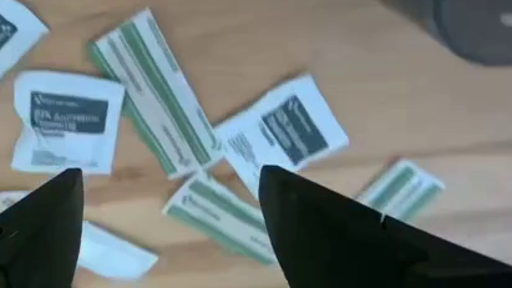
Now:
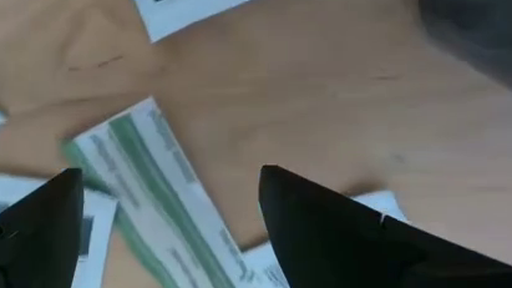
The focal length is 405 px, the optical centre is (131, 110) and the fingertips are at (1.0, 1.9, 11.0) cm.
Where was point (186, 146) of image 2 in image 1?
[172, 45]
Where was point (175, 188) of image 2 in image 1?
[165, 77]
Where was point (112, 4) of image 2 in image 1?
out of view
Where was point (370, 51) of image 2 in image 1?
out of view
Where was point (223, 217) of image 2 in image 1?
[199, 99]
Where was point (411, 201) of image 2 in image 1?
[328, 85]
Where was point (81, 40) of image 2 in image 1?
out of view
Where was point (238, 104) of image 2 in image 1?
[206, 14]
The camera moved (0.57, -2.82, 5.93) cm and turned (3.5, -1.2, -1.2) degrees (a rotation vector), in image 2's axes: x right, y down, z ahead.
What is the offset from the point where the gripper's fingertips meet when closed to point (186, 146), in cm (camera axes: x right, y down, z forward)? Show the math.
Same point in image 1: (172, 45)
Lens distortion: small
Without the rotation = (172, 45) rotated by (-3.5, 1.2, 1.2) degrees = (181, 71)
Shift in y = 71 - 146 = -75 px
Pixels from centre = 71 - 110 = -39 px
Depth = (focal length × move down - pixels from centre × move ahead) / shift = (405 × (-2.82) - (-39) × 5.93) / (-75) = (-1142.1 - (-231.27)) / (-75) = -910.83 / (-75) = 12.1 cm
Right of the camera = (x - centre x) × depth / focal length = (186 - 131) × 12.1 / 405 = 1.6 cm
Down from the camera = (y - centre y) × depth / focal length = (146 - 110) × 12.1 / 405 = 1.1 cm
Offset = (right, down, depth) - fingertips = (1.6, 1.1, 12.1) - (1.0, 1.9, 11.0) = (0.6, -0.8, 1.1) cm
If I closed now, would that point be between the fingertips? maybe
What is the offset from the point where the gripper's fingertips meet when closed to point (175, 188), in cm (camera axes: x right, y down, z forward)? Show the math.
Same point in image 1: (165, 77)
Lens distortion: small
Without the rotation = (165, 77) rotated by (-3.5, 1.2, 1.2) degrees = (174, 103)
Shift in y = 103 - 188 = -85 px
Pixels from centre = 103 - 110 = -7 px
Depth = (focal length × move down - pixels from centre × move ahead) / shift = (405 × (-2.82) - (-7) × 5.93) / (-85) = (-1142.1 - (-41.51)) / (-85) = -1100.59 / (-85) = 12.9 cm
Right of the camera = (x - centre x) × depth / focal length = (175 - 131) × 12.9 / 405 = 1.4 cm
Down from the camera = (y - centre y) × depth / focal length = (188 - 110) × 12.9 / 405 = 2.5 cm
Offset = (right, down, depth) - fingertips = (1.4, 2.5, 12.9) - (1.0, 1.9, 11.0) = (0.4, 0.6, 1.9) cm
If I closed now, would that point be between the fingertips? no
